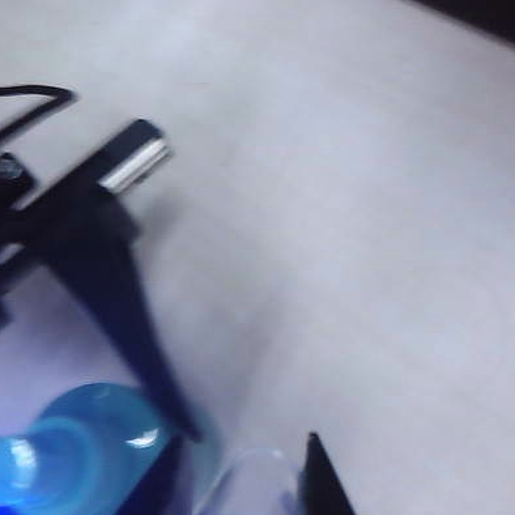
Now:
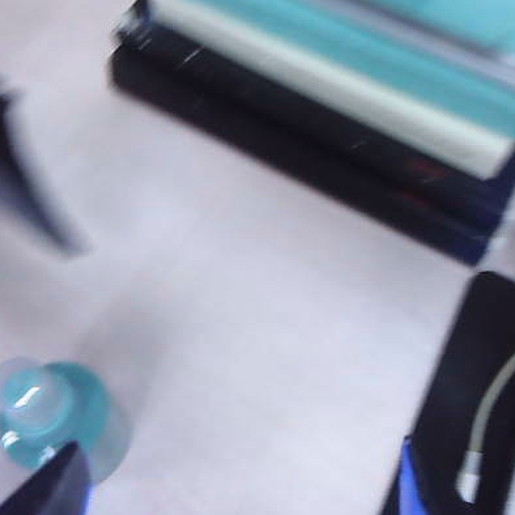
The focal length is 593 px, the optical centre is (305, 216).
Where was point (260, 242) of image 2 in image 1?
[493, 145]
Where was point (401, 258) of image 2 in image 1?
out of view
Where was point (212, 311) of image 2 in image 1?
[418, 250]
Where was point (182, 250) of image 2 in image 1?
[375, 157]
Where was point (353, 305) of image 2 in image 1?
out of view
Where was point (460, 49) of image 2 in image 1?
out of view
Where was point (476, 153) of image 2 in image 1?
out of view
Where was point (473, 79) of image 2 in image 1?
out of view
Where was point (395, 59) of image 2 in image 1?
out of view
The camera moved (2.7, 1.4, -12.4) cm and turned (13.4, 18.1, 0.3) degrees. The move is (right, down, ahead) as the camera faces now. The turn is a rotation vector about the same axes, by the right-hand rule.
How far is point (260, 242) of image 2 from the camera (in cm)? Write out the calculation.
Match in image 1: (493, 145)
Lens distortion: small
With the camera's turn undone = (493, 145) rotated by (-13.4, -18.1, -0.3) degrees = (299, 285)
Parallax in y = 285 − 242 = 43 px
Pixels from centre = 285 − 216 = 69 px
Depth = (focal length × move down − pixels from centre × move ahead) ÷ parallax = (593 × 1.4 − 69 × (-12.4)) ÷ 43 = (830.2 − (-855.6)) ÷ 43 = 1685.8 ÷ 43 = 39.2 cm
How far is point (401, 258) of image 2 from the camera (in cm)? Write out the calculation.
Match in image 1: out of view, so can't triangulate
Depth ≈ 40.2 cm
